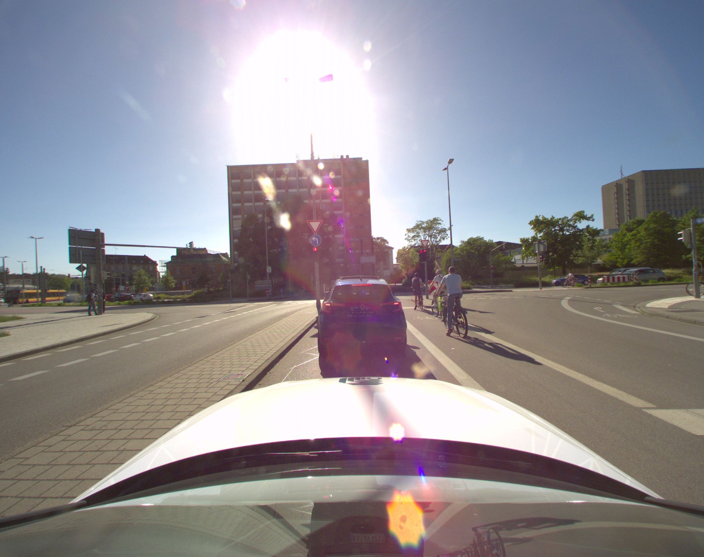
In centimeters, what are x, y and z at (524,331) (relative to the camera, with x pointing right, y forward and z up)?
(461, 726, -148)

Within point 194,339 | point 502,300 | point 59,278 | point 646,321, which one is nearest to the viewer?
point 194,339

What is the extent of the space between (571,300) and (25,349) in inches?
833

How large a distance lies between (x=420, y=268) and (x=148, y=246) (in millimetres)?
31543

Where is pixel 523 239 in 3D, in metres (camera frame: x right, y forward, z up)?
(30.11, 47.68, 6.63)

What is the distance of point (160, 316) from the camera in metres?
15.5

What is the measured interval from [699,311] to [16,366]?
19.1 m

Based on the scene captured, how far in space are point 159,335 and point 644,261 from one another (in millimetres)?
69248

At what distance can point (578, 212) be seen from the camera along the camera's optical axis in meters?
44.4

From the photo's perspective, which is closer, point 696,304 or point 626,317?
point 626,317

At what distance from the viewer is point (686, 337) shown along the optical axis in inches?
242

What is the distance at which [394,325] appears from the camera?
4973 mm

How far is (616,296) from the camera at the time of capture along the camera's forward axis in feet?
45.9

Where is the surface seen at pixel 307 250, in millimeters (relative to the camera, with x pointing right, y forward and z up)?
(-9672, 51948, 5236)

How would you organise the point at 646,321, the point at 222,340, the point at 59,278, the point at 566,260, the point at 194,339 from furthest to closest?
the point at 59,278, the point at 566,260, the point at 646,321, the point at 194,339, the point at 222,340

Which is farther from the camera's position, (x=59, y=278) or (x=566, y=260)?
(x=59, y=278)

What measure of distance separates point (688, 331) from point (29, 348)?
17.6 metres

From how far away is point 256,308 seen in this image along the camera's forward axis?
16756mm

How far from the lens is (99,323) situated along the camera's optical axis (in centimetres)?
1312

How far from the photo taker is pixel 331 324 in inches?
197

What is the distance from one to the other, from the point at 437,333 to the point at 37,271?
88.0 m

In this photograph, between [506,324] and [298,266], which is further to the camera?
[298,266]

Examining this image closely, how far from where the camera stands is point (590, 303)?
12.3 metres
